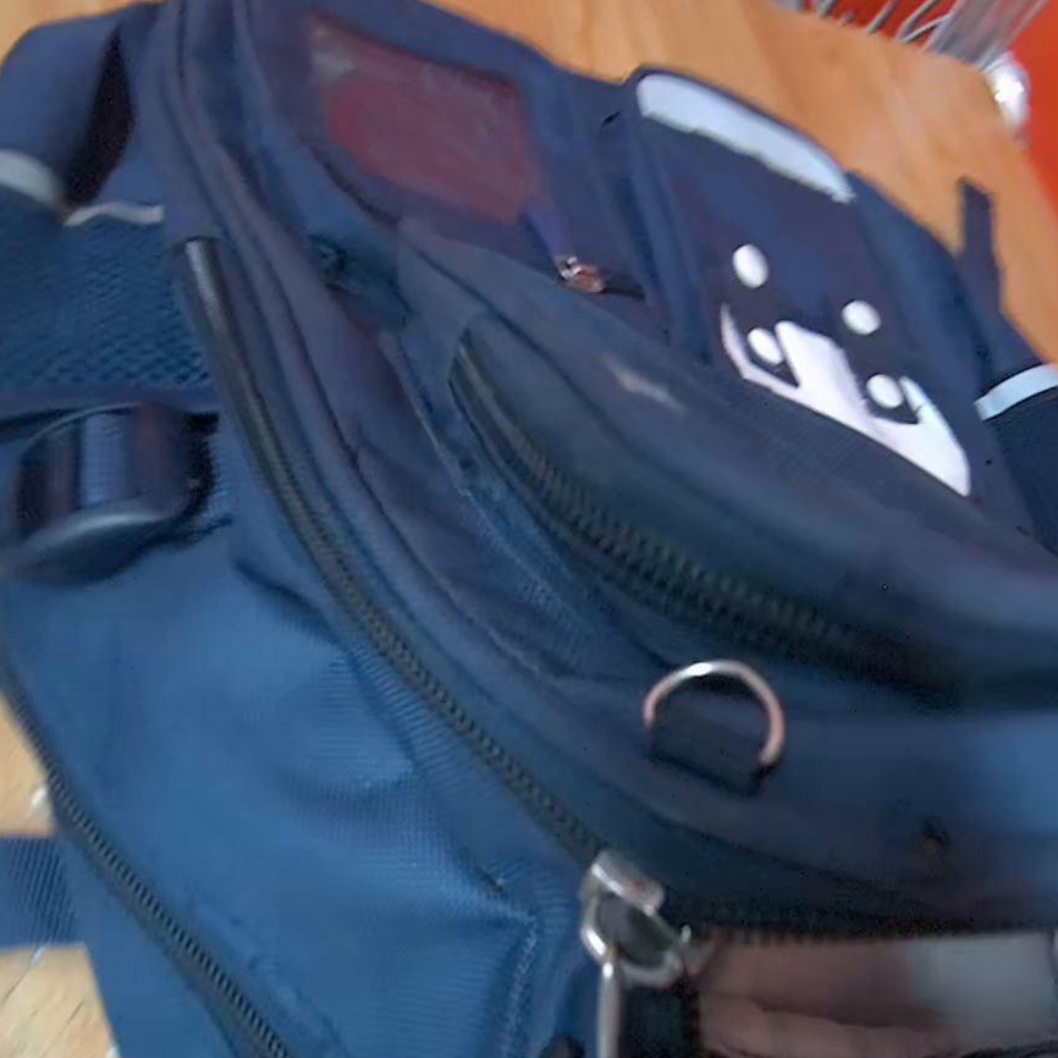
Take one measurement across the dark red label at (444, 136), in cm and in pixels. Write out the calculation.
True size ~ 7.3 cm
Opposite edges: (319, 93), (536, 168)
Size in pixels = sqrt((536 - 319)**2 + (168 - 93)**2) = 230 px
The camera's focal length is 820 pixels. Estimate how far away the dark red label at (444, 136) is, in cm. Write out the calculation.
Distance = focal length * true size / size in pixels = 820 * 7.3 / 230 = 26.0 cm
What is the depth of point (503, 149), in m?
0.286
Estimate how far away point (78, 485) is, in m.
0.182
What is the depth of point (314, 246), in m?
0.198
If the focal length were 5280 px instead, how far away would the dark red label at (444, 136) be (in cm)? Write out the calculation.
Distance = focal length * true size / size in pixels = 5280 * 7.3 / 230 = 167.6 cm
